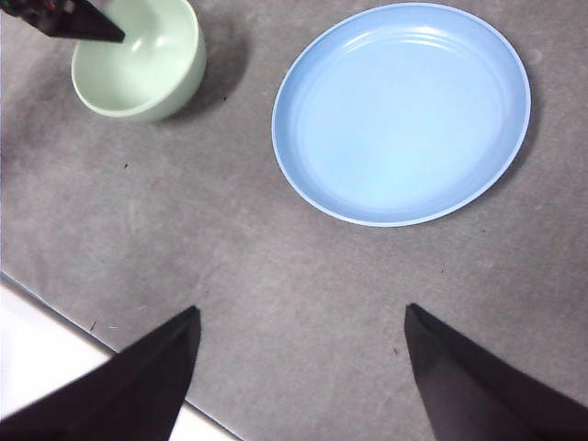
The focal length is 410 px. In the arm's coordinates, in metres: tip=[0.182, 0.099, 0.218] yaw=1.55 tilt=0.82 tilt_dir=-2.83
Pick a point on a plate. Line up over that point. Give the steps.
Plate: at (402, 109)
Spot straight below the gripper: (391, 363)
Offset right in the image ≈ 0.026 m
Offset up in the image ≈ 0.205 m
Image right, in the arm's axes = (cos(yaw), sin(yaw)) = (cos(1.55), sin(1.55)) = (0.021, 1.000)
Image up, in the arm's axes = (-sin(yaw), cos(yaw)) = (-1.000, 0.021)
Move = offset right × image right + offset up × image up = 0.026 × (0.021, 1.000) + 0.205 × (-1.000, 0.021) = (-0.204, 0.030) m
Target = tip + move = (0.182, 0.099) + (-0.204, 0.030) = (-0.022, 0.129) m
Distance to move = √((-0.204)² + 0.030²) = 0.206 m
Lined up before the move (within 0.02 m)? 0.206 ≥ 0.02, so no
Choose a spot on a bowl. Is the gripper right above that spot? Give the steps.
Bowl: at (139, 60)
Spot straight below the gripper: (391, 363)
Offset right in the image ≈ -0.238 m
Offset up in the image ≈ 0.306 m
Image right, in the arm's axes = (cos(yaw), sin(yaw)) = (cos(1.55), sin(1.55)) = (0.021, 1.000)
Image up, in the arm's axes = (-sin(yaw), cos(yaw)) = (-1.000, 0.021)
Move = offset right × image right + offset up × image up = -0.238 × (0.021, 1.000) + 0.306 × (-1.000, 0.021) = (-0.311, -0.232) m
Target = tip + move = (0.182, 0.099) + (-0.311, -0.232) = (-0.129, -0.133) m
Distance to move = √((-0.311)² + (-0.232)²) = 0.388 m
Lined up (within 0.02 m)? 0.388 ≥ 0.02, so no
